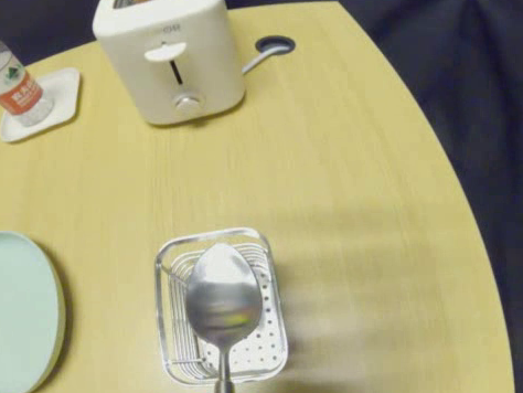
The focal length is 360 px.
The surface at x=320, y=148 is 0.0 centimeters above the tabletop.
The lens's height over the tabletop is 30.2 centimeters.
